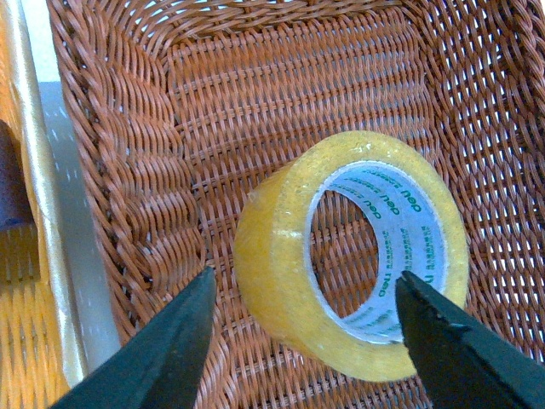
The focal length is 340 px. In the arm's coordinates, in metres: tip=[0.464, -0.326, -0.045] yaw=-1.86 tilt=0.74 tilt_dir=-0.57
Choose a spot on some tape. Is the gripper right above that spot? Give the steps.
Tape: at (281, 256)
Spot straight below the gripper: (268, 277)
Gap right in the picture: about 0.005 m
Gap up in the picture: about 0.010 m
Picture right, in the arm's axes = (cos(yaw), sin(yaw)) = (cos(-1.86), sin(-1.86)) = (-0.285, -0.958)
Picture up, in the arm's axes = (-sin(yaw), cos(yaw)) = (0.958, -0.285)
Move = gap right * picture right + gap up * picture up = 0.005 * (-0.285, -0.958) + 0.010 * (0.958, -0.285) = (0.008, -0.008) m
Goal = tip + move = (0.464, -0.326) + (0.008, -0.008) = (0.472, -0.334) m
Length of the move = sqrt(0.008^2 + (-0.008)^2) = 0.011 m
Lined up (within 0.02 m)? 0.011 < 0.02, so yes
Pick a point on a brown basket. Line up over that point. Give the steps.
Brown basket: at (255, 85)
Spot straight below the gripper: (268, 277)
Gap right in the picture: about 0.003 m
Gap up in the picture: about 0.117 m
Picture right, in the arm's axes = (cos(yaw), sin(yaw)) = (cos(-1.86), sin(-1.86)) = (-0.285, -0.958)
Picture up, in the arm's axes = (-sin(yaw), cos(yaw)) = (0.958, -0.285)
Move = gap right * picture right + gap up * picture up = 0.003 * (-0.285, -0.958) + 0.117 * (0.958, -0.285) = (0.111, -0.036) m
Goal = tip + move = (0.464, -0.326) + (0.111, -0.036) = (0.575, -0.362) m
Length of the move = sqrt(0.111^2 + (-0.036)^2) = 0.117 m
Lined up before moving (within 0.02 m)? 0.117 >= 0.02, so no
